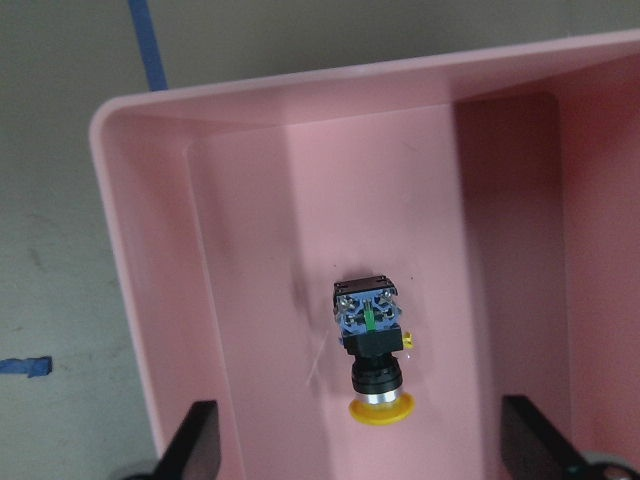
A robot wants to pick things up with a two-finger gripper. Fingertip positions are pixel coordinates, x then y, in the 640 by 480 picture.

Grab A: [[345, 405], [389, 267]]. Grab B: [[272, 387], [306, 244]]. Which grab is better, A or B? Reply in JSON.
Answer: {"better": "A", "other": "misses"}

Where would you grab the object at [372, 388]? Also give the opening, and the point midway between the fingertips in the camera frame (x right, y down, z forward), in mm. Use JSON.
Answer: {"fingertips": [[321, 349], [413, 334]], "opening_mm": 56, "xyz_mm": [28, 60, 279]}

